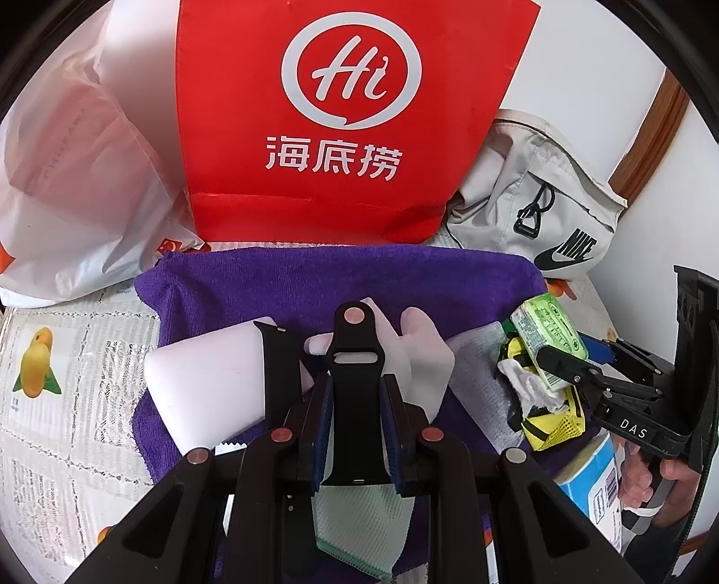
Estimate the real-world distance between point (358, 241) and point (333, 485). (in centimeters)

Roughly 19.6 centimeters.

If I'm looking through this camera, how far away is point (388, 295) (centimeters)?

Its depth is about 22.2 centimeters.

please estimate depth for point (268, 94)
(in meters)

The depth is 0.123 meters.

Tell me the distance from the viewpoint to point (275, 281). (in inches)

Close to 7.3 inches.

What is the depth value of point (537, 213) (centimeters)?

Point (537, 213) sits about 23.3 centimeters away.

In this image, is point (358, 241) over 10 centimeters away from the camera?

yes

